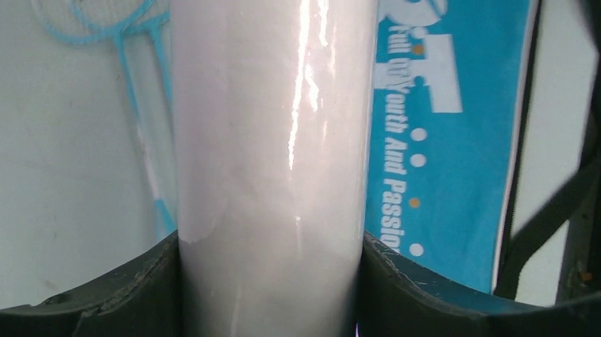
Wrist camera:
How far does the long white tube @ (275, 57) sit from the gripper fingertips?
Estimated at 8.5 centimetres.
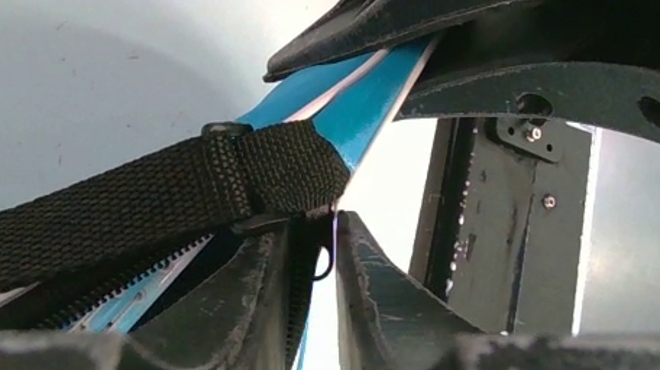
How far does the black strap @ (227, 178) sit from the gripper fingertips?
Estimated at 3.2 centimetres.
